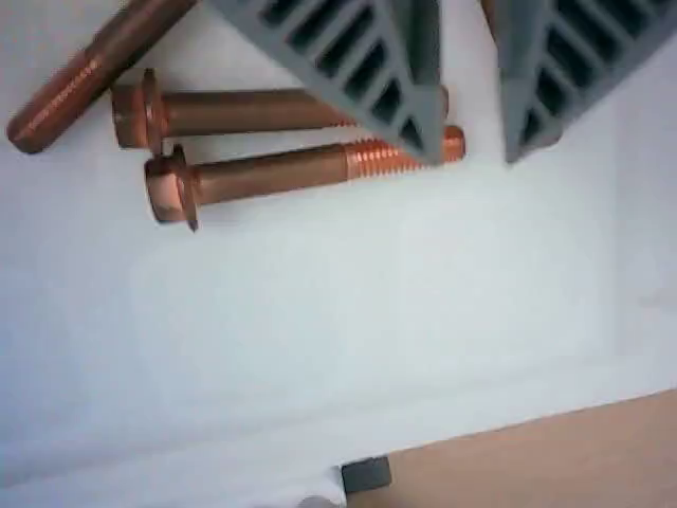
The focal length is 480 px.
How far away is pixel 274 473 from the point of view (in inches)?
8.11

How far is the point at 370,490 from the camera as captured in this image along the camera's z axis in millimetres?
211

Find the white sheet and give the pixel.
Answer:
(349, 319)

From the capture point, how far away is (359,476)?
212 millimetres

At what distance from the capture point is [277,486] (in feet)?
0.678

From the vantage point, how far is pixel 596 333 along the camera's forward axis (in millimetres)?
214

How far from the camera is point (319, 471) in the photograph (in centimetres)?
20.6
